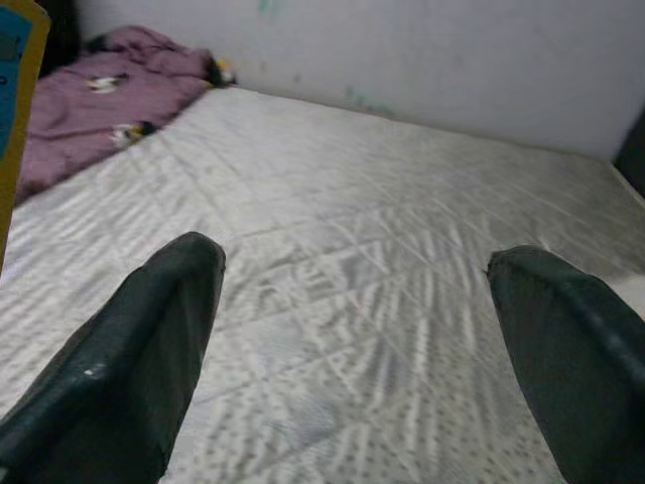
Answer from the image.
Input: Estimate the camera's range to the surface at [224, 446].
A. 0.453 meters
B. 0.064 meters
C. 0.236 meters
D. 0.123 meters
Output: A
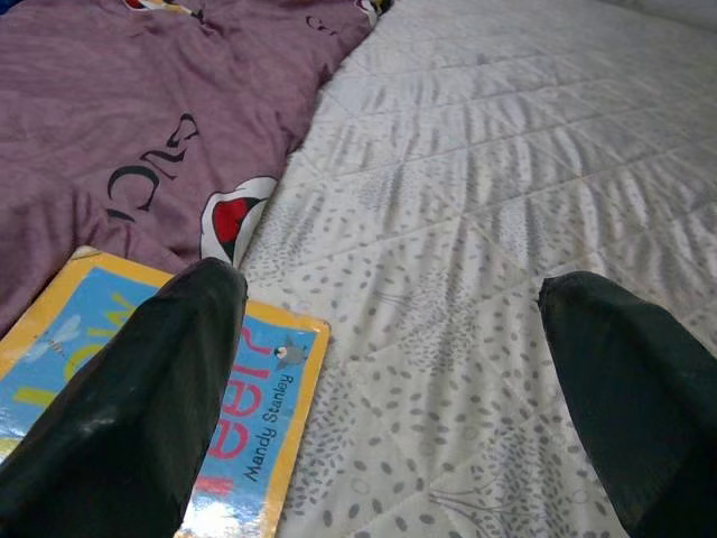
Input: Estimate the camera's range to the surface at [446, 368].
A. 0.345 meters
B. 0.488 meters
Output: A
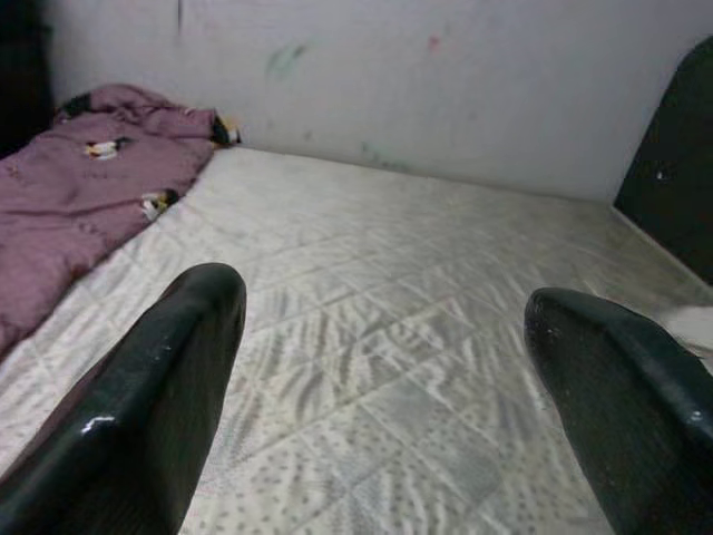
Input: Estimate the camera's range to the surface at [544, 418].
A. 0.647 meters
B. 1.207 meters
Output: A
